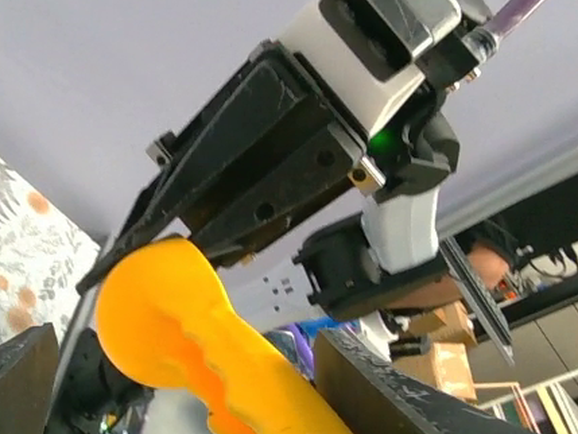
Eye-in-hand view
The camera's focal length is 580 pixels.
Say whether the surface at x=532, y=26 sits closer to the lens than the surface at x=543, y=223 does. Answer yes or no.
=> yes
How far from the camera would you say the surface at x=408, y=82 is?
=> around 244 mm
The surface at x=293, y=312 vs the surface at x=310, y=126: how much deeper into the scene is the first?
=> around 346 mm
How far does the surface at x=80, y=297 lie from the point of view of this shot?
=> around 797 mm
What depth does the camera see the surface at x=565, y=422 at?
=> around 4125 mm
